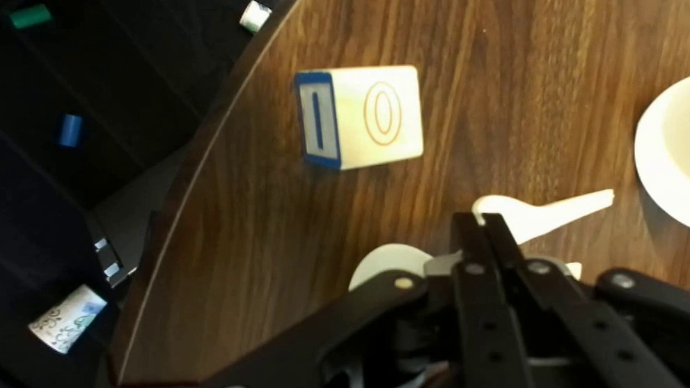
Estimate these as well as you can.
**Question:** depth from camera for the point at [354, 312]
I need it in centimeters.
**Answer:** Roughly 10.9 centimeters from the viewpoint.

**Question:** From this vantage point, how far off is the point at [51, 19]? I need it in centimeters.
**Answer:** Its depth is about 105.3 centimeters.

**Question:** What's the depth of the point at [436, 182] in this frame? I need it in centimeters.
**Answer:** Looks like 21.5 centimeters.

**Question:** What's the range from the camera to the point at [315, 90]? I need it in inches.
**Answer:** Somewhere near 6.5 inches.

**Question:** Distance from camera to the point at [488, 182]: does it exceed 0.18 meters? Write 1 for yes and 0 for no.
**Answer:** 1

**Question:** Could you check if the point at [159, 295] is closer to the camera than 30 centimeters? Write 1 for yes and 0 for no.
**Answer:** 1

